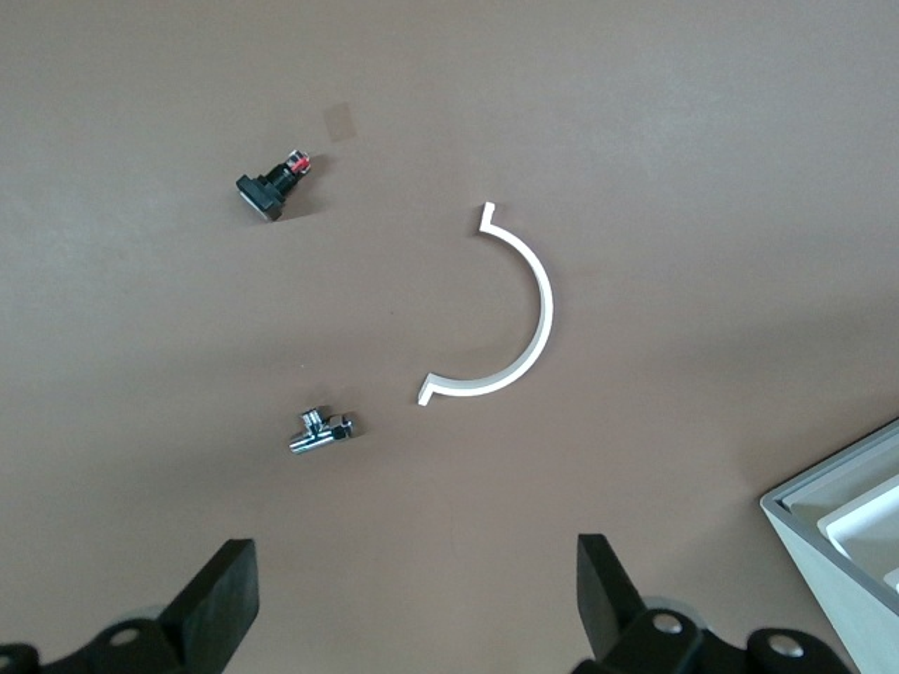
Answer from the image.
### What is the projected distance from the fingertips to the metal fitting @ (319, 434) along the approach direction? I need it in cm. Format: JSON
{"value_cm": 35.0}

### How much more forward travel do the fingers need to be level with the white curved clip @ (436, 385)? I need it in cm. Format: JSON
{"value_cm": 34.3}

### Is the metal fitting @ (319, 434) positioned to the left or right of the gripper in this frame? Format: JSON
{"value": "left"}

